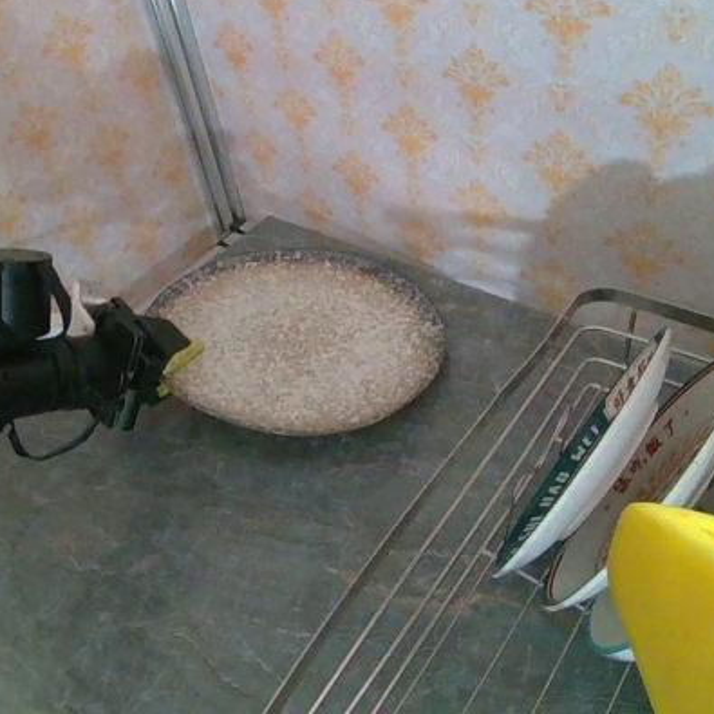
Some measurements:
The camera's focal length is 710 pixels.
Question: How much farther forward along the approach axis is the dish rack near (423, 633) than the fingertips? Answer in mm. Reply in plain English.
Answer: Approx. 240 millimetres.

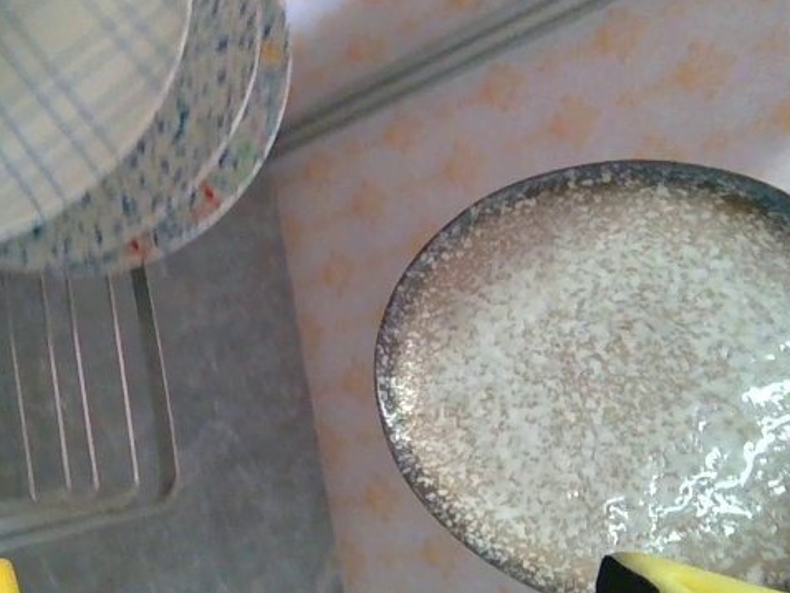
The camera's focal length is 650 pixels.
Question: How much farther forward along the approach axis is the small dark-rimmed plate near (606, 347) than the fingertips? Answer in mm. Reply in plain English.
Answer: Approx. 277 millimetres.

